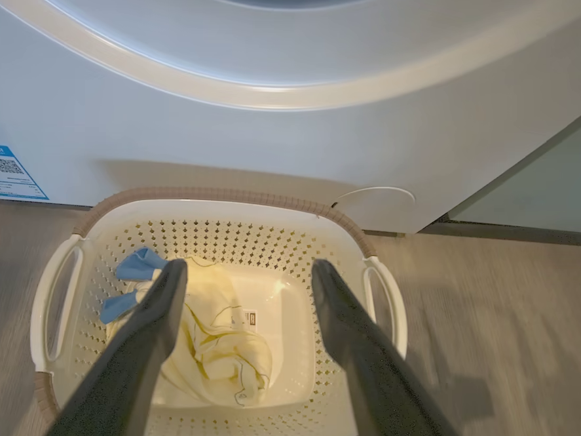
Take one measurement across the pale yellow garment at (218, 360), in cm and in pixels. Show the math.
Actual size ≈ 13.0 cm
Edge pixels: (209, 403), (234, 289)
Size in the image = √((234 - 209)² + (403 - 289)²) = 117 px
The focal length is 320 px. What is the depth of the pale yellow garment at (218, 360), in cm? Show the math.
Distance = focal length × actual size / size in the image = 320 × 13.0 / 117 = 35.6 cm
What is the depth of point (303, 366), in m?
0.385
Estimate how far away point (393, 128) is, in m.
0.283
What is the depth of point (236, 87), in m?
0.260
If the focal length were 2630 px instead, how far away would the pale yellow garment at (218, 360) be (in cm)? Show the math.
Distance = focal length × actual size / size in the image = 2630 × 13.0 / 117 = 292.2 cm
